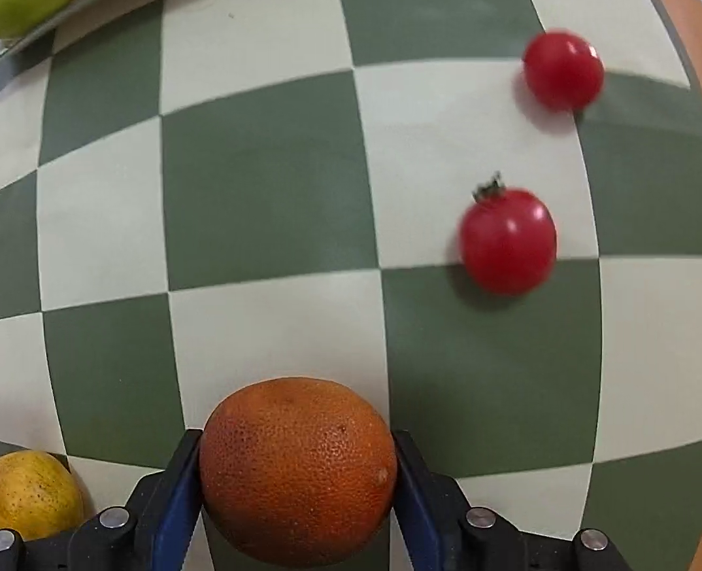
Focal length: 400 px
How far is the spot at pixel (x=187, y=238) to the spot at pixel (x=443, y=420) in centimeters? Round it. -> Taking depth into account, the spot at pixel (x=187, y=238) and the spot at pixel (x=443, y=420) are 11 centimeters apart.
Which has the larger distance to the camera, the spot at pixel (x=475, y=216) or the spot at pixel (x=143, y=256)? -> Depth comparison of the spot at pixel (x=475, y=216) and the spot at pixel (x=143, y=256): the farther is the spot at pixel (x=143, y=256).
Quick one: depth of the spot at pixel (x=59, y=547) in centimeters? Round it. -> The depth of the spot at pixel (x=59, y=547) is 5 centimeters.
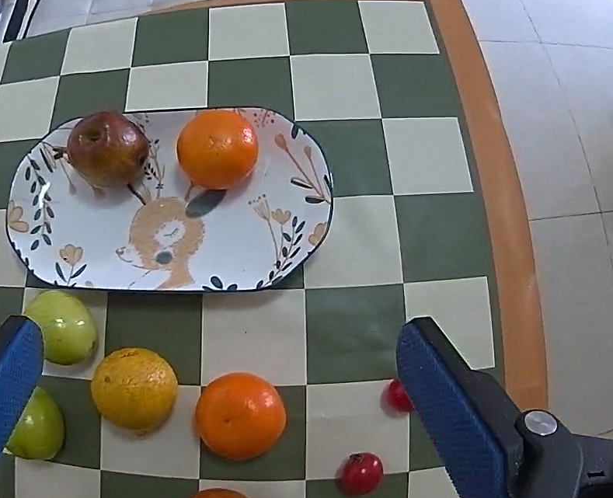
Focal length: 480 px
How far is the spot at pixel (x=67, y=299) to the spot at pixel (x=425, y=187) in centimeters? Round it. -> Taking depth into account, the spot at pixel (x=67, y=299) and the spot at pixel (x=425, y=187) are 30 centimeters apart.
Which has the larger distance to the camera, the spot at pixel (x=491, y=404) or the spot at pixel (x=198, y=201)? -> Depth comparison of the spot at pixel (x=491, y=404) and the spot at pixel (x=198, y=201): the farther is the spot at pixel (x=198, y=201).
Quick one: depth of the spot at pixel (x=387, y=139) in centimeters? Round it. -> The depth of the spot at pixel (x=387, y=139) is 41 centimeters.
